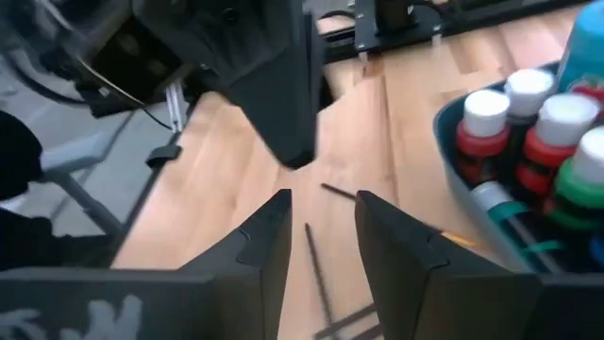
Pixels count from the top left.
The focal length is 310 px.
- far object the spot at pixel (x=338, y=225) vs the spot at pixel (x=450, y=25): spot at pixel (x=450, y=25)
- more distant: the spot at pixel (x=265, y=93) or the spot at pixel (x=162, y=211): spot at pixel (x=162, y=211)
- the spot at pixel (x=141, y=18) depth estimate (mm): 115
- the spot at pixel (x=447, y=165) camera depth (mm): 242
